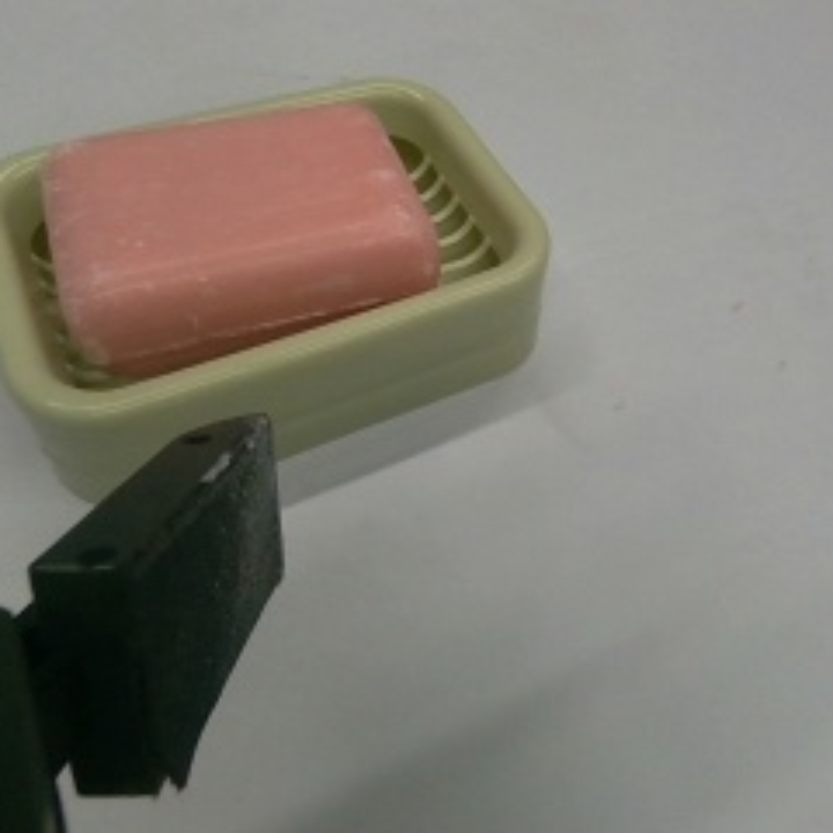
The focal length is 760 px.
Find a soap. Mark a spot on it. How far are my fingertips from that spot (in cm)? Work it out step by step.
Where the fingertips would meet: at (554, 467), depth ~ 11.4 cm
Soap: at (230, 223), depth ~ 15.3 cm
Forward = object depth - fingertip depth = 15.3 - 11.4 = 3.9 cm
Right of the fingertips ~ -6.2 cm
Down from the fingertips ~ -4.7 cm
Distance = sqrt(forward**2 + right**2 + down**2) = sqrt(3.9**2 + (-6.2)**2 + (-4.7)**2) = 8.7 cm
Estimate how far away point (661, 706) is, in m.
0.15
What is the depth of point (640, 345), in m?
0.21
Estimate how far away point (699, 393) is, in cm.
20.1
